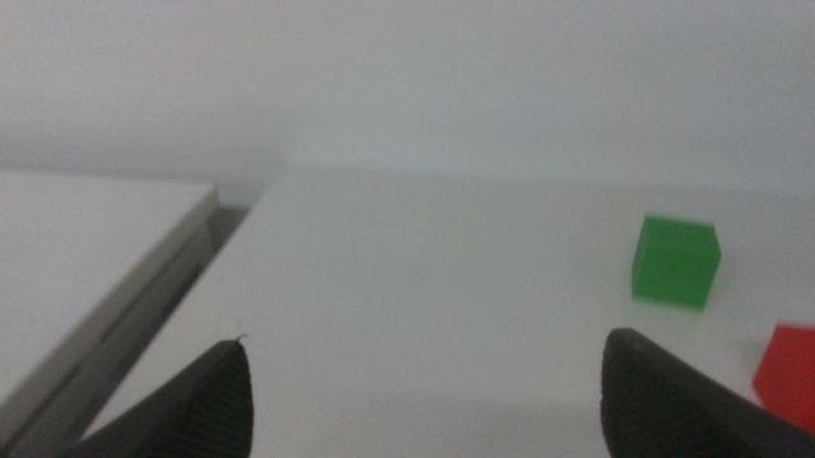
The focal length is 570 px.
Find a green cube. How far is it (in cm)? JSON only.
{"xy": [674, 260], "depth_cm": 42.4}
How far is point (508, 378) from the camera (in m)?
0.364
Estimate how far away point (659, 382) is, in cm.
9.3
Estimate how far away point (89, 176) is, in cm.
62.4
